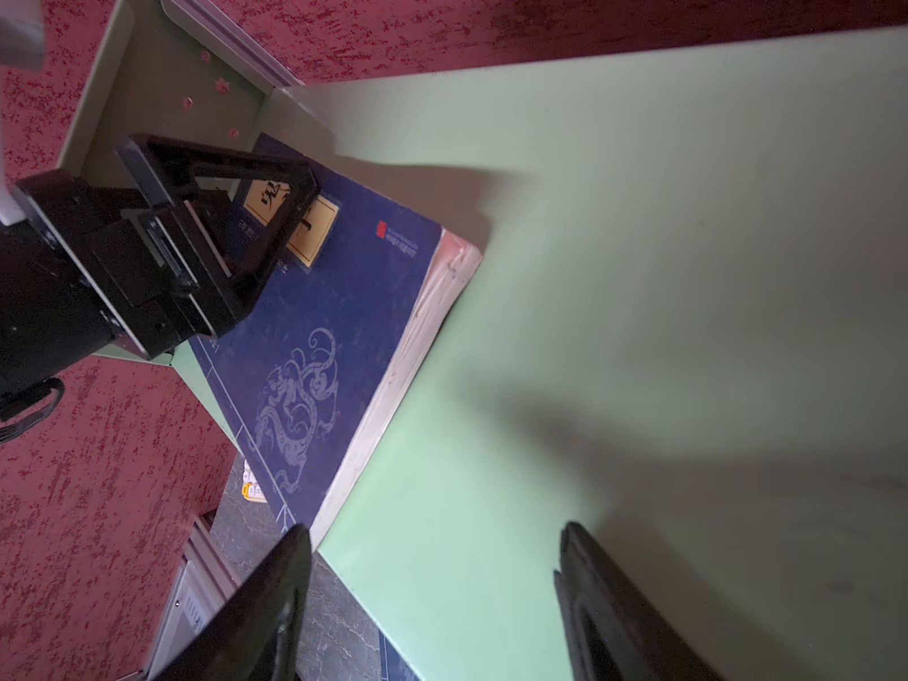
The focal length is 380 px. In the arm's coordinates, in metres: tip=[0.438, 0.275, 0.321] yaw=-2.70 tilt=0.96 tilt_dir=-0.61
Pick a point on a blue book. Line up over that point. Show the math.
Blue book: pixel (311, 370)
Where the gripper would land: (488, 536)
Error right in the picture: about -0.071 m
Error up in the picture: about 0.054 m
Picture right, in the arm's axes = (cos(yaw), sin(yaw)) = (cos(-2.70), sin(-2.70)) = (-0.904, -0.427)
Picture up, in the arm's axes = (-sin(yaw), cos(yaw)) = (0.427, -0.904)
Move = error right * picture right + error up * picture up = -0.071 * (-0.904, -0.427) + 0.054 * (0.427, -0.904) = (0.087, -0.018) m
New position = tip + move = (0.438, 0.275) + (0.087, -0.018) = (0.525, 0.257) m
Length of the move = sqrt(0.087^2 + (-0.018)^2) = 0.089 m
Already lined up (within 0.02 m)? 0.089 >= 0.02, so no
